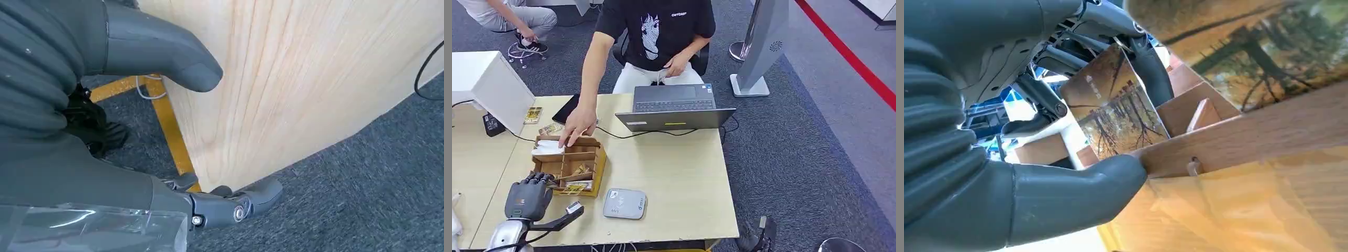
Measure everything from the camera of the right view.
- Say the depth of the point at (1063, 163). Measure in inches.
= 38.6
